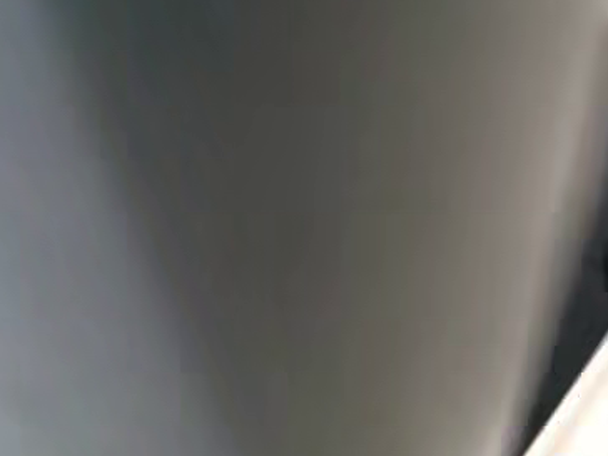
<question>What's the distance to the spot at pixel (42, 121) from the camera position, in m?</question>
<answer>0.110 m</answer>
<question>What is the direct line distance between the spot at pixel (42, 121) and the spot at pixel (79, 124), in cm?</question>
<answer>0.7 cm</answer>
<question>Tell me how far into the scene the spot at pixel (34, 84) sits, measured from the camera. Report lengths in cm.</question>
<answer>10.8 cm</answer>
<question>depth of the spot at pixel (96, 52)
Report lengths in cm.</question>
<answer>10.4 cm</answer>
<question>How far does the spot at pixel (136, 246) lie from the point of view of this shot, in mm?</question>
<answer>110 mm</answer>
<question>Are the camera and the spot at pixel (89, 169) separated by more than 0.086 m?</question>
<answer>Yes</answer>
